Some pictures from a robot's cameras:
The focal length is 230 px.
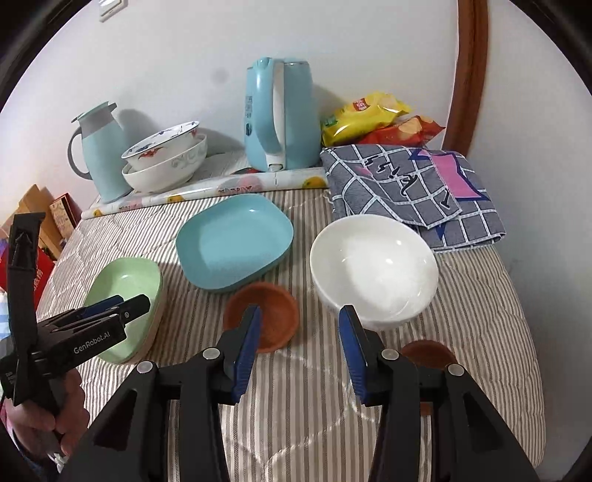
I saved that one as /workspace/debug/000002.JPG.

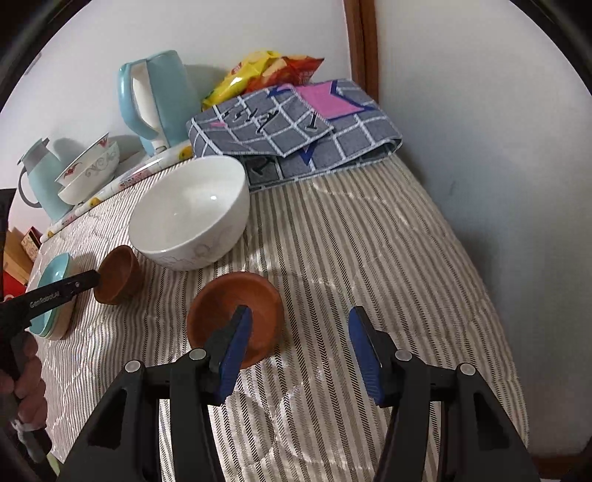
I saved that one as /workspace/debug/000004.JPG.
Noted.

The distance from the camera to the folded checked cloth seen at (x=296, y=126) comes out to 0.265 m.
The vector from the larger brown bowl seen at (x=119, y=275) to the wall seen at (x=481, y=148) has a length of 0.487 m.
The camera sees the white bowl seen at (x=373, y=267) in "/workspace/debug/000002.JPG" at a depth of 0.238 m.
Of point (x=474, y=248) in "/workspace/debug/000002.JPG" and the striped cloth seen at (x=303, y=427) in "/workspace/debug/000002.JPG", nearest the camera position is the striped cloth seen at (x=303, y=427) in "/workspace/debug/000002.JPG".
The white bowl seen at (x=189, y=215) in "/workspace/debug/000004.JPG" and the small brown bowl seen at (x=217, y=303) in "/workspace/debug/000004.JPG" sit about 0.112 m from each other.
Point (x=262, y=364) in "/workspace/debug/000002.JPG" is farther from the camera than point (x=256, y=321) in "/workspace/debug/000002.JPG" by 0.097 m.
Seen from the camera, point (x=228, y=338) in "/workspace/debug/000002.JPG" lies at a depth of 0.086 m.
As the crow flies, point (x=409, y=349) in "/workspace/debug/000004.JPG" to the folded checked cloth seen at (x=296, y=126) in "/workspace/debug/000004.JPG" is 0.279 m.
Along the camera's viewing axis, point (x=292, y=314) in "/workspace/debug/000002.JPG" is 0.205 m out.
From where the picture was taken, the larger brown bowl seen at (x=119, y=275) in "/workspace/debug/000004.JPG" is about 0.201 m away.
